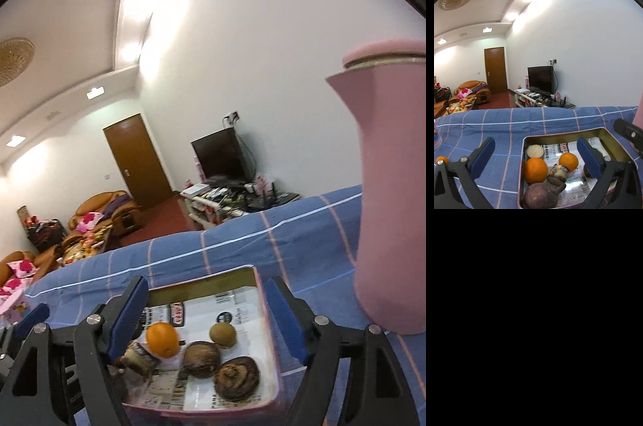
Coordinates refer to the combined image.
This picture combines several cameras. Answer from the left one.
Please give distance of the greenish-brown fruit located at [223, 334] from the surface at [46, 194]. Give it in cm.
470.4 centimetres or so.

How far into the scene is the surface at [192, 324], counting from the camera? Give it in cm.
Estimated at 20.9 centimetres.

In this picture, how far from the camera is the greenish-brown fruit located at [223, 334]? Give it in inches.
Its depth is about 6.4 inches.

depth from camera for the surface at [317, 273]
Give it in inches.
8.2 inches.

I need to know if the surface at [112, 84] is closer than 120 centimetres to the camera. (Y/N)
N

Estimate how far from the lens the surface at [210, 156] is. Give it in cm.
It's roughly 183.6 centimetres from the lens.

